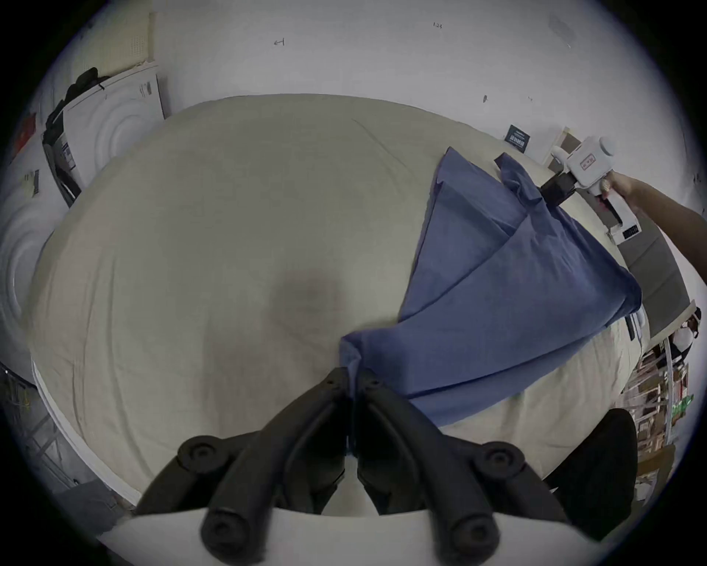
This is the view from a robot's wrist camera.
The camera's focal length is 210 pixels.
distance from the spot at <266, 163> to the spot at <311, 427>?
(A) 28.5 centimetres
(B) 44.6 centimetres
A

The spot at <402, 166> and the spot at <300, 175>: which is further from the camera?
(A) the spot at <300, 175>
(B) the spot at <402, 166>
B

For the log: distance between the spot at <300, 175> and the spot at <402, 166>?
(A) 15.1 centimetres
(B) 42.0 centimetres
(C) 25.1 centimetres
A

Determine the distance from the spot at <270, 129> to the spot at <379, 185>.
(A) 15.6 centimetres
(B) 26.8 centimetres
B

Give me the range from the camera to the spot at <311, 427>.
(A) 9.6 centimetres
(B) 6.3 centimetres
B

